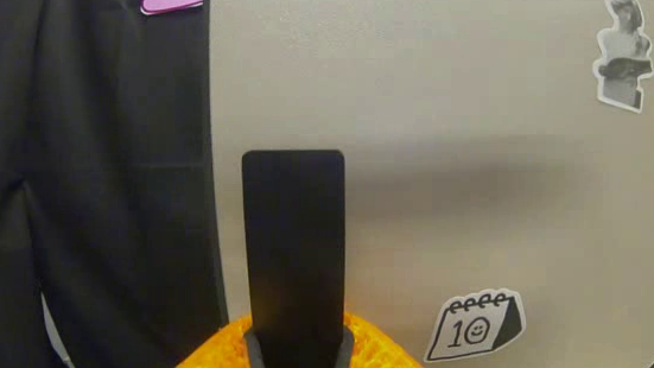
1. Which one is more distant from the lens: point (x=51, y=81) or point (x=216, y=17)?
My answer is point (x=51, y=81).
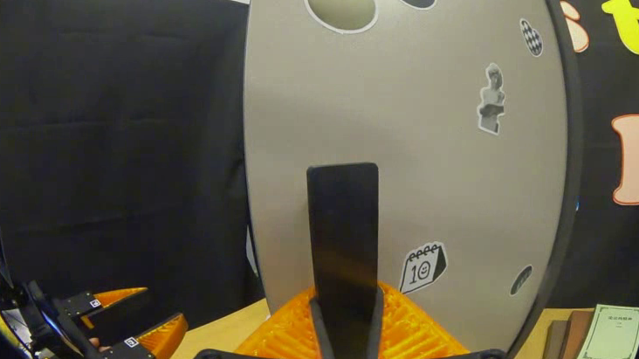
2. Which one is more distant from the lens: point (x=480, y=129) or point (x=398, y=15)?
My answer is point (x=480, y=129).
